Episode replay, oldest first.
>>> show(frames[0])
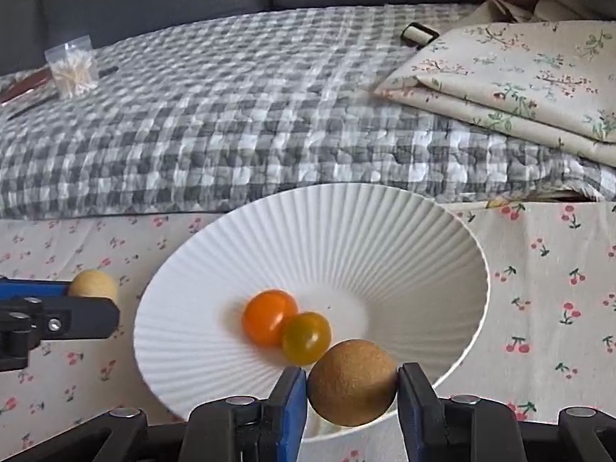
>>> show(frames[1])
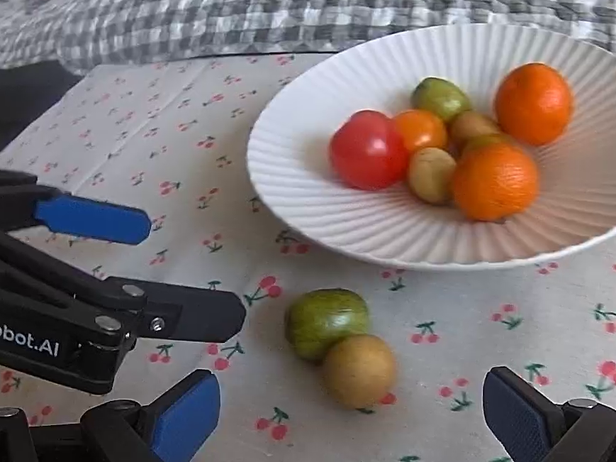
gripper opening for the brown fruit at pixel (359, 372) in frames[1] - 3 centimetres
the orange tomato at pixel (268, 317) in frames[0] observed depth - 32 centimetres
